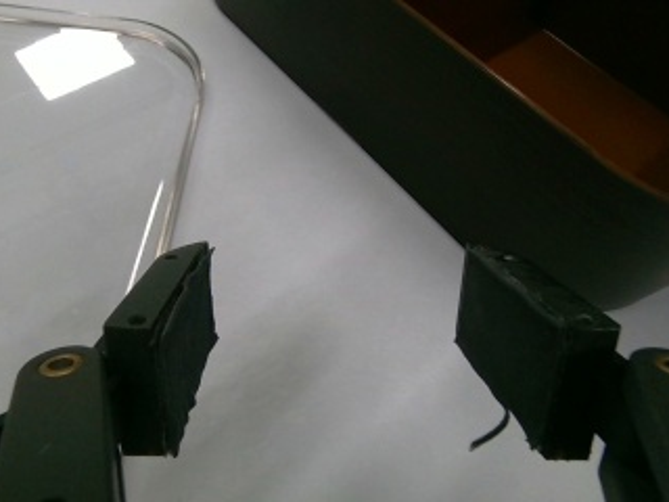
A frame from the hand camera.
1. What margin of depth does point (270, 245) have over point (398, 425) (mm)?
22
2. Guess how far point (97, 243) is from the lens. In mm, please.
152
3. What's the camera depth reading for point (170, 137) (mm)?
178
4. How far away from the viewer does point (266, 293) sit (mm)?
153
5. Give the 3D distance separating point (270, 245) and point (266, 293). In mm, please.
19
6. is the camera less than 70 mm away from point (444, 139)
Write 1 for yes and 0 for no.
0
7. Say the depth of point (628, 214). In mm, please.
118
